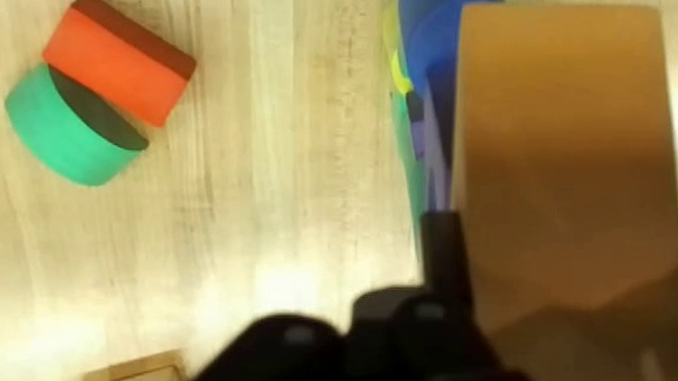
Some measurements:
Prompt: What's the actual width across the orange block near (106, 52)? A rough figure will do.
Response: I'd say 2 inches.

